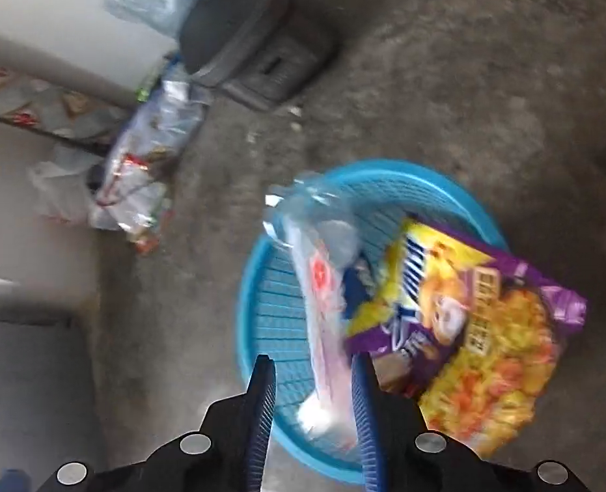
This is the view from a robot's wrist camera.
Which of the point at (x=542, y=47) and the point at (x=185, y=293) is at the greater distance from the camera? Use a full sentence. Of the point at (x=542, y=47) and the point at (x=185, y=293), the one sitting further away is the point at (x=185, y=293).
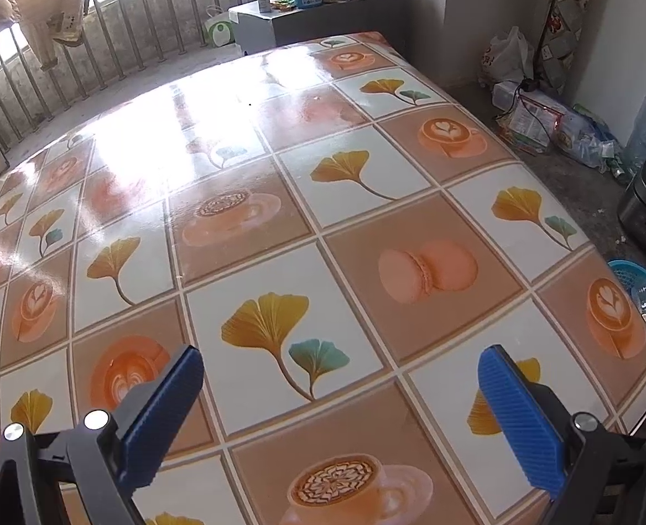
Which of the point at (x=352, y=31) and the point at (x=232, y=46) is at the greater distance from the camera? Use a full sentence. Of the point at (x=352, y=31) and the point at (x=232, y=46), the one sitting further away is the point at (x=232, y=46).
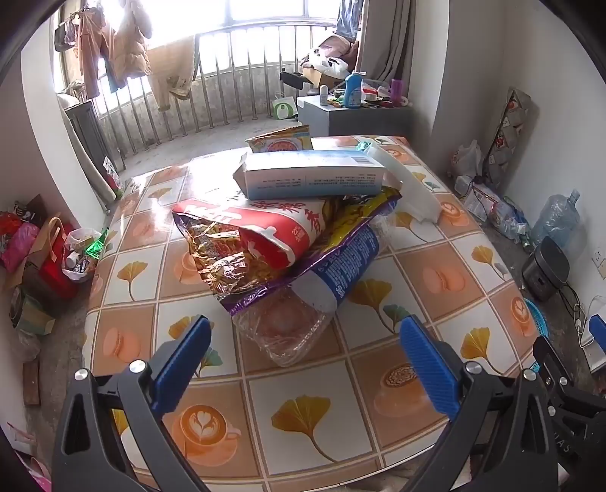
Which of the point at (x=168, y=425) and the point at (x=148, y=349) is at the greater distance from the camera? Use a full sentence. Of the point at (x=168, y=425) and the point at (x=148, y=349), the one sitting further away is the point at (x=148, y=349).
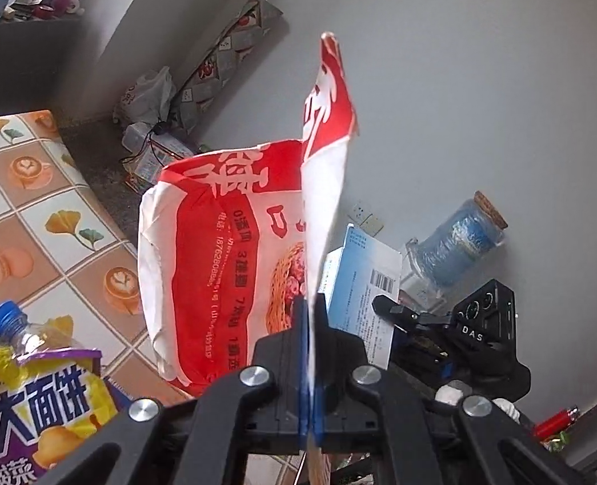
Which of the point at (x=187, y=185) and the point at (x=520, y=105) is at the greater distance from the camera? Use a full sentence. Of the point at (x=187, y=185) and the point at (x=520, y=105), the one sitting further away is the point at (x=520, y=105).
